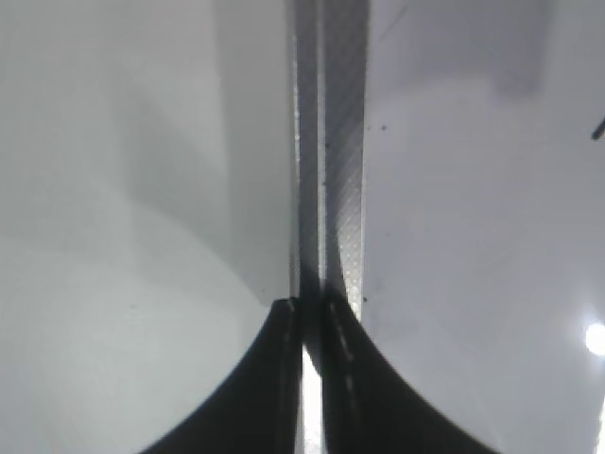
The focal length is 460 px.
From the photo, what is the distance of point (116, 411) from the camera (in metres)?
0.162

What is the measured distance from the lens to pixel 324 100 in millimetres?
108

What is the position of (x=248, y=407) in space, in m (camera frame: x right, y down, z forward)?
(-0.008, 0.030, 0.072)

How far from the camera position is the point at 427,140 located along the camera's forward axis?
126 mm

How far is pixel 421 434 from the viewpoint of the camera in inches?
2.58

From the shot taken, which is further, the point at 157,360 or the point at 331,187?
the point at 157,360

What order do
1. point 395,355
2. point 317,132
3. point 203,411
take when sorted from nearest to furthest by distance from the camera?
point 203,411, point 317,132, point 395,355

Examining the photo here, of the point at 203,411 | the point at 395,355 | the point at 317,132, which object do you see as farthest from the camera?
the point at 395,355

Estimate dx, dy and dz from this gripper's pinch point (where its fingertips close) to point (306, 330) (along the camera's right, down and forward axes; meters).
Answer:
(-0.002, -0.004, 0.003)

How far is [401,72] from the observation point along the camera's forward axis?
0.119 m

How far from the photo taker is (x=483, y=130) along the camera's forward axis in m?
0.127

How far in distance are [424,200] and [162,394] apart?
11.0 cm

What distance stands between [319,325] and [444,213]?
49mm

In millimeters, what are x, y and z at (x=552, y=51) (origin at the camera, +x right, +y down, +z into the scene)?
(65, -42, 122)

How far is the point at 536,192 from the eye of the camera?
0.136 m

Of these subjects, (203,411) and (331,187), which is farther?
(331,187)

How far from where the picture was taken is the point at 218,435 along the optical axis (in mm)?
64

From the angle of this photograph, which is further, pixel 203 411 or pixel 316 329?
pixel 316 329

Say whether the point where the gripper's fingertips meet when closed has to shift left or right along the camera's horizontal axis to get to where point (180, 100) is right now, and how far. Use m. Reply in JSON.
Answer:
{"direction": "left", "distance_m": 0.037}

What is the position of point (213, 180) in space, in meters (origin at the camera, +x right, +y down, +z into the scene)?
(-0.026, -0.009, 0.136)

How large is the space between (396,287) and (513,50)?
0.234ft

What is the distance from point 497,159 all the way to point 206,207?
0.277 feet

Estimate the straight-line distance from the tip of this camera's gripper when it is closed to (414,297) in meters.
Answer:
0.040

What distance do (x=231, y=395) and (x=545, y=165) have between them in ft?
0.353

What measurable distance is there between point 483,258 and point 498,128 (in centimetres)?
4.0

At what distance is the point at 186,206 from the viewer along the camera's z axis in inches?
5.46

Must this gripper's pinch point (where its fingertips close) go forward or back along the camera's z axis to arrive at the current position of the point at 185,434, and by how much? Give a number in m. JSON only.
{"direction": "back", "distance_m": 0.055}
